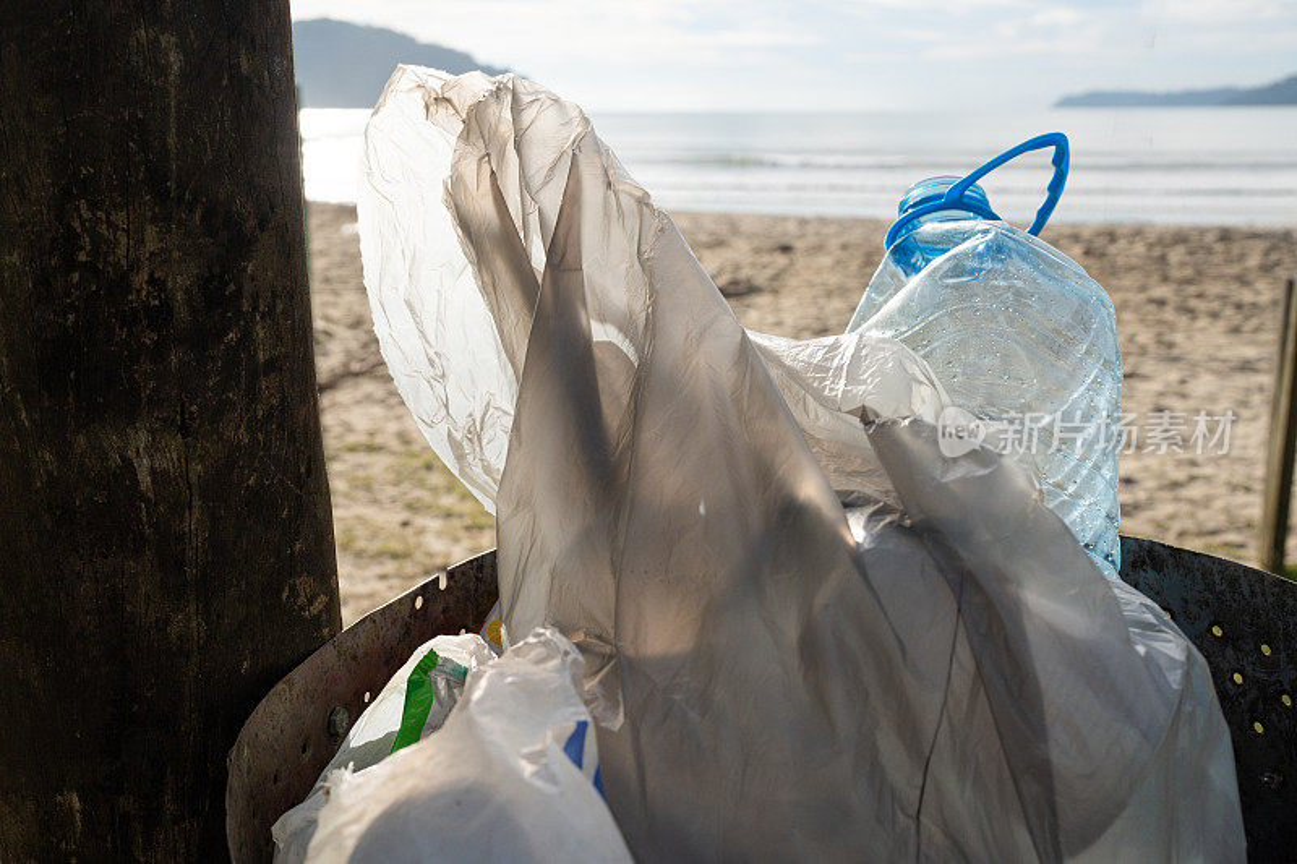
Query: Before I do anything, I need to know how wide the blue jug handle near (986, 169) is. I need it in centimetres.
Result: The blue jug handle near (986, 169) is roughly 5.2 cm across.
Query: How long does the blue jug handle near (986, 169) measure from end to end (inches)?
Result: The longest side of the blue jug handle near (986, 169) is approximately 4.7 in.
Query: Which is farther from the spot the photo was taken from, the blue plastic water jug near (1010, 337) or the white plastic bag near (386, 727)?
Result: Of the blue plastic water jug near (1010, 337) and the white plastic bag near (386, 727), the one farther from the camera is the blue plastic water jug.
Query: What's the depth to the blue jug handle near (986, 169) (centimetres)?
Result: The range from the camera to the blue jug handle near (986, 169) is 86.8 cm.
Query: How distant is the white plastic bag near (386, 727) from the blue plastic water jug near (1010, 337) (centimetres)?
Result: The estimated distance from the white plastic bag near (386, 727) to the blue plastic water jug near (1010, 337) is 46.2 cm.
